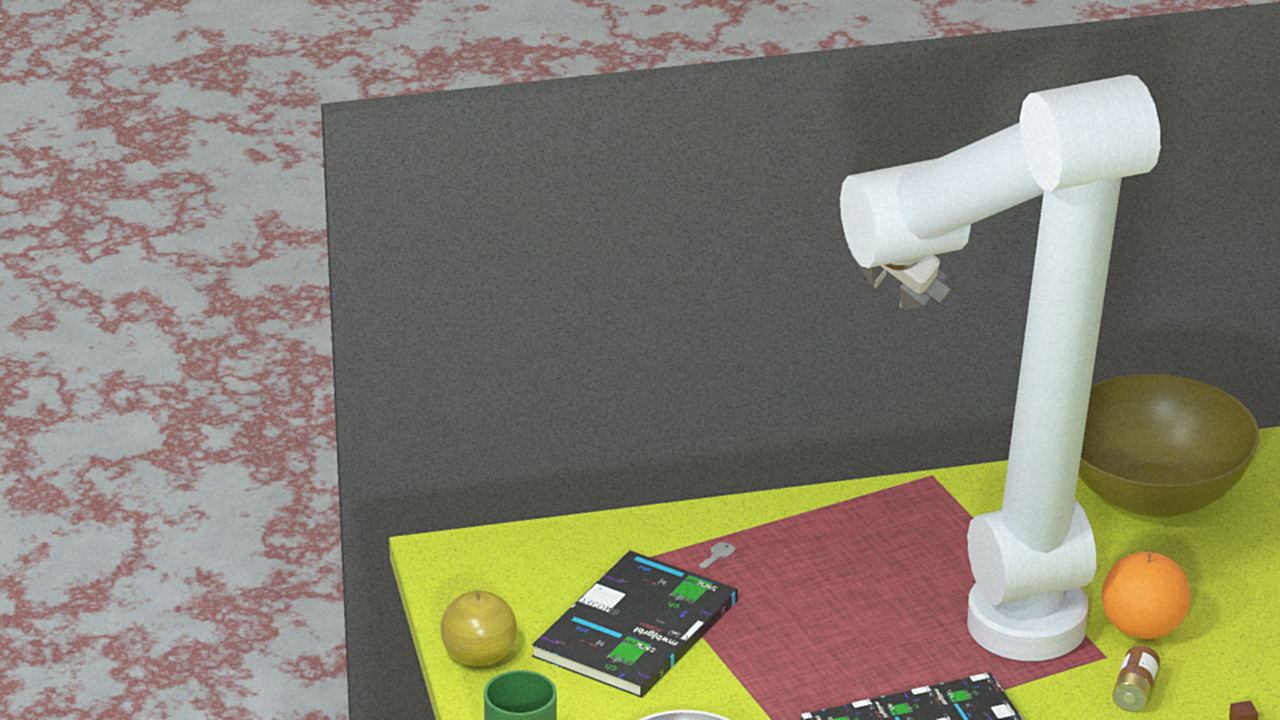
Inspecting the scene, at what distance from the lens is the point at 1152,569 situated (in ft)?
13.366

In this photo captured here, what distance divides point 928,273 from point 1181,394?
381 mm

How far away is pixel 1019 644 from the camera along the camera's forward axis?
406.5 cm

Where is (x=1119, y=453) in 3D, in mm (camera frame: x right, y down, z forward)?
(481, 94, 4348)

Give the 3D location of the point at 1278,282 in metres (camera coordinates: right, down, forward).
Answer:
(0.685, -0.083, 4.654)

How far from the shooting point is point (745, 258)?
176.77 inches

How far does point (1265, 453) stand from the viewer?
14.330ft

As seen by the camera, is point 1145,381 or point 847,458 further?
point 847,458

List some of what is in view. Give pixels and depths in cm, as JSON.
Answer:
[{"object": "battery", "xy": [1136, 678], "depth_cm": 400.6}, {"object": "key", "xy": [718, 553], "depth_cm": 421.7}]

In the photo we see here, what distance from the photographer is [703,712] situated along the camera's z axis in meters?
3.965

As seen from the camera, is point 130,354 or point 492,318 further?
point 130,354

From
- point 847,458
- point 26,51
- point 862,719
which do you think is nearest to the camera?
point 862,719

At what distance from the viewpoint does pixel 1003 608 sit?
13.401 ft

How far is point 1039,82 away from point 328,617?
157.2 cm

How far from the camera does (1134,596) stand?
4064mm

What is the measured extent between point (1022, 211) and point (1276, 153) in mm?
278

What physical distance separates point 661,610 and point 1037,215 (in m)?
0.695

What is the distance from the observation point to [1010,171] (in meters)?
3.802
